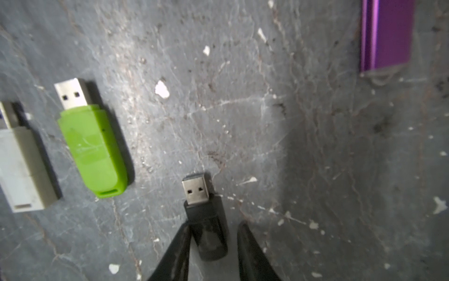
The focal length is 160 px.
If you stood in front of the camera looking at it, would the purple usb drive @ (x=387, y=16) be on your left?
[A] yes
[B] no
A
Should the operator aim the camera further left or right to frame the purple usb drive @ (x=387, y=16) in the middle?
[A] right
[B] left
A
